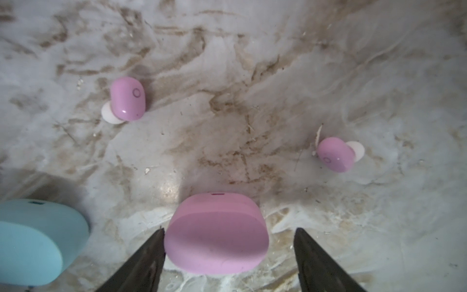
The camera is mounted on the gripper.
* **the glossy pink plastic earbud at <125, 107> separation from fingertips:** 8.6 cm
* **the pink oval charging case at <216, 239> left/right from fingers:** 0.6 cm left
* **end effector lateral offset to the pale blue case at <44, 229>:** 10.0 cm left
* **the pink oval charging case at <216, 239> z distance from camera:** 8.9 cm
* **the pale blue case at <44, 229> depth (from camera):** 8.9 cm
